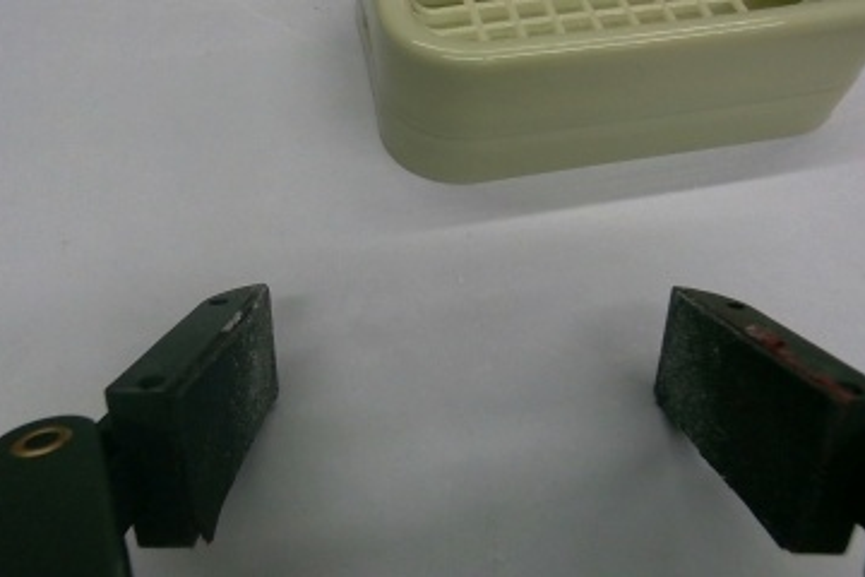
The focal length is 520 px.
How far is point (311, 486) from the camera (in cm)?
9.3
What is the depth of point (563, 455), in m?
0.10
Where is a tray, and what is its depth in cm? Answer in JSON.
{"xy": [613, 73], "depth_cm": 10.8}
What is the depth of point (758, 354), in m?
0.07
